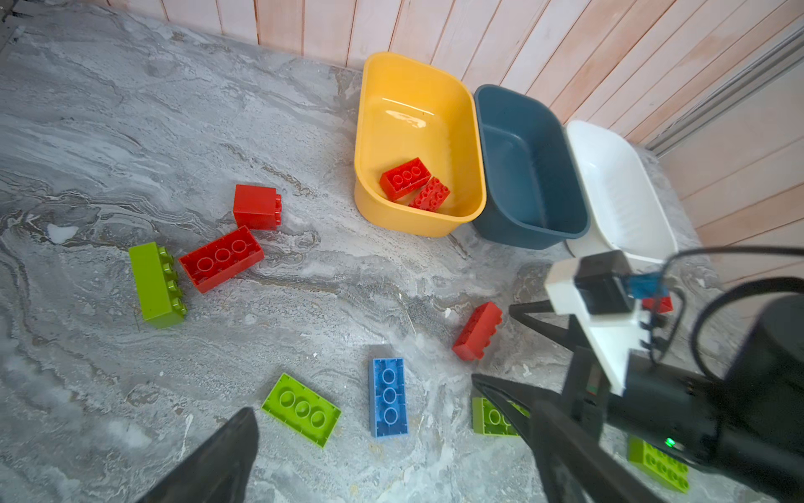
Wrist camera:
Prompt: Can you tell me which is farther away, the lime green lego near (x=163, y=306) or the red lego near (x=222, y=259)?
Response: the red lego

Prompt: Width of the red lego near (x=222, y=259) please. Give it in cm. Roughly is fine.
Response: 4 cm

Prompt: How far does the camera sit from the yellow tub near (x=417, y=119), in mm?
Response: 450 mm

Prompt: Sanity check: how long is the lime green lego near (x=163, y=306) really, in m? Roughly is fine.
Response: 0.07 m

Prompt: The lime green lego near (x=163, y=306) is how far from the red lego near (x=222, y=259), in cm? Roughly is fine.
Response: 6 cm

